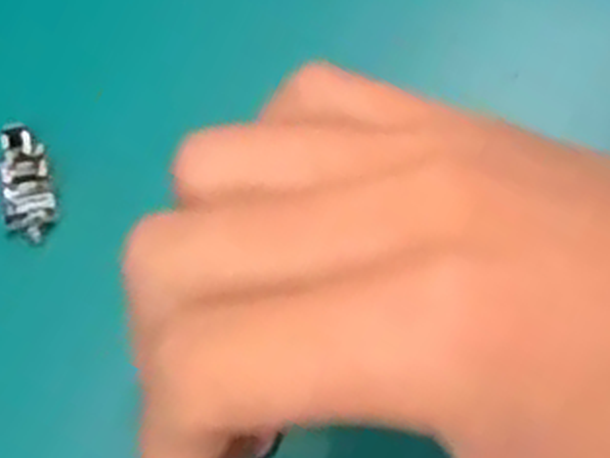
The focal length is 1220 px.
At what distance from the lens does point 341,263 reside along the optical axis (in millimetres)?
194

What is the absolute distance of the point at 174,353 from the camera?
0.642ft

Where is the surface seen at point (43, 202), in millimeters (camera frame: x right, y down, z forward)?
(-55, -5, 264)

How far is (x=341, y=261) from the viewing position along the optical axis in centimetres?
19.5

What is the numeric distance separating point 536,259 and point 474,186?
19mm

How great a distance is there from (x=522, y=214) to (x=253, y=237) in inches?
1.77

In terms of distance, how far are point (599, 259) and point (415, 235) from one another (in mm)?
29

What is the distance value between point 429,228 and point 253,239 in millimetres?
30

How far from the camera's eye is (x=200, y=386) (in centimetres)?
19.2

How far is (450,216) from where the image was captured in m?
0.194

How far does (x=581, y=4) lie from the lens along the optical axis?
33.9 cm

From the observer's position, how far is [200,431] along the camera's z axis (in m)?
0.196

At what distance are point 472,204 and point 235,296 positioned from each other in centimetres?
4.1

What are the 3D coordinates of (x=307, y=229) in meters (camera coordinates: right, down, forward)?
(0.001, 0.000, 0.202)

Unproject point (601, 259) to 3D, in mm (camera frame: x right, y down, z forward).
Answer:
(47, 5, 192)

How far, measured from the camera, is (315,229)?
0.658 ft

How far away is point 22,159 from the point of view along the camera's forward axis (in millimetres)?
269
